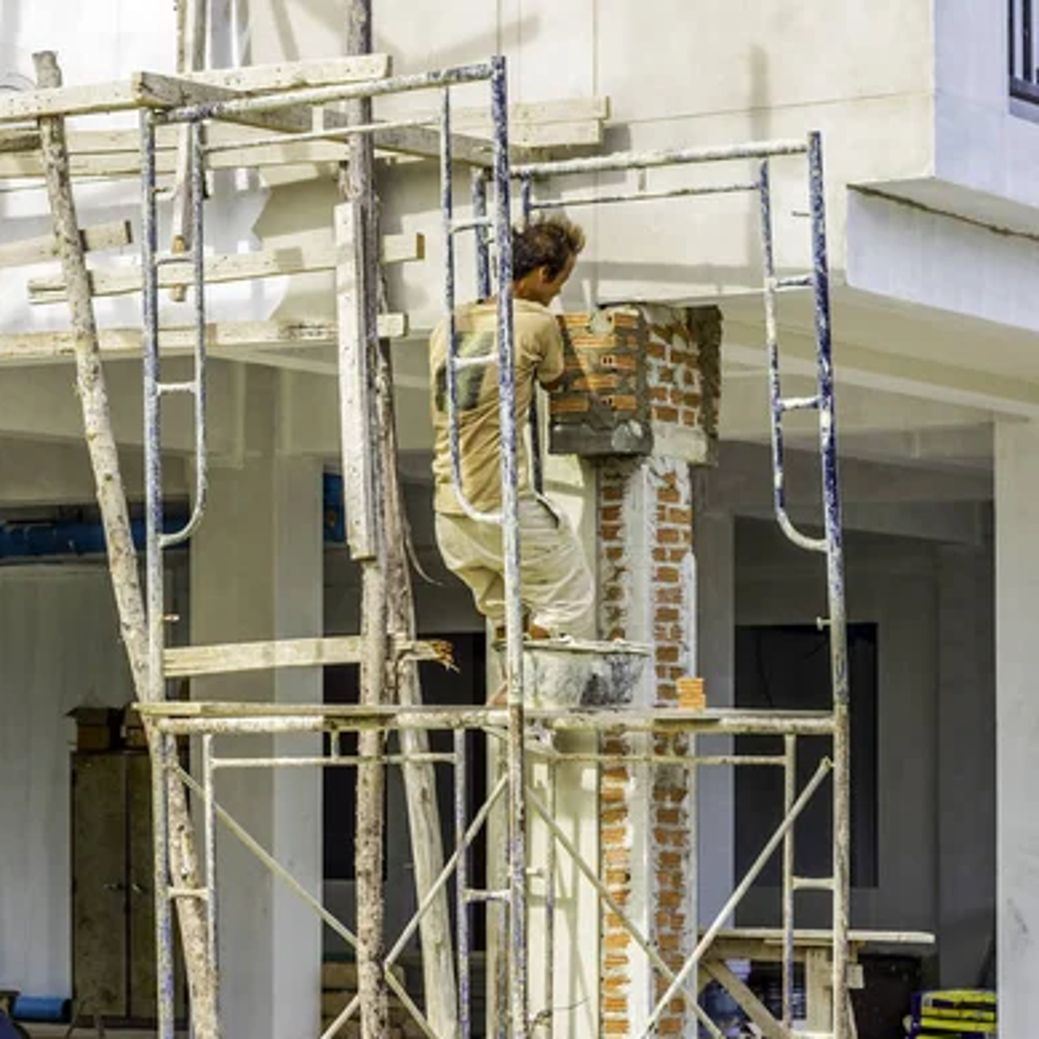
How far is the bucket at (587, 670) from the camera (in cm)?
840.6
